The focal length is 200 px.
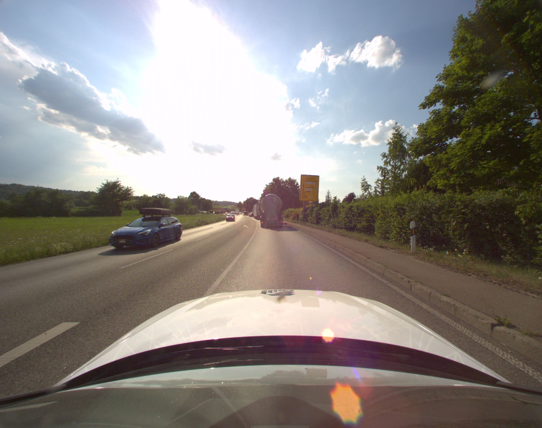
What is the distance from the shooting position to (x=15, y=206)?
110 feet

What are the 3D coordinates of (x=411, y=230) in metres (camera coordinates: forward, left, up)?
(6.78, -4.58, -0.59)

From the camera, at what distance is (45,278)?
498 cm

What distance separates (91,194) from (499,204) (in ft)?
219

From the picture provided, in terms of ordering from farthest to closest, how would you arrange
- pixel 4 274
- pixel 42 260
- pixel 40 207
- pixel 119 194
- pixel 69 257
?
pixel 119 194 → pixel 40 207 → pixel 69 257 → pixel 42 260 → pixel 4 274

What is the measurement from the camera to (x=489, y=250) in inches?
216

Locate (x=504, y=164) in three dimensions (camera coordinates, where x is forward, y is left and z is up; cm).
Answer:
(725, -822, 169)

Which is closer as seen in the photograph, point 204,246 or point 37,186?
point 204,246

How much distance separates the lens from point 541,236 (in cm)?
420

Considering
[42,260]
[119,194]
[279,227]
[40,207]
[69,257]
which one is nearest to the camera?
[42,260]

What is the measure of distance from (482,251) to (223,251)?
8306 mm

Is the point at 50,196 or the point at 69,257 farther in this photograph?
the point at 50,196

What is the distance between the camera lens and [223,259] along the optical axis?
6.99m

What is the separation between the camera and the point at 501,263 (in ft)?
16.6

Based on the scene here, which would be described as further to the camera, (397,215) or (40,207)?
(40,207)

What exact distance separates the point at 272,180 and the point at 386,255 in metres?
58.4

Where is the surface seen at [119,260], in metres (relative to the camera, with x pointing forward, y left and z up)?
(6.85, 5.26, -1.60)

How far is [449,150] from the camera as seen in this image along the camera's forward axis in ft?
25.1

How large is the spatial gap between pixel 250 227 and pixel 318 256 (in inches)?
646

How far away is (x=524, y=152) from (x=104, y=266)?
515 inches

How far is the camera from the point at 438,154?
8411mm

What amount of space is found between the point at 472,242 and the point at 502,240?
601mm

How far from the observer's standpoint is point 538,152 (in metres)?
5.24
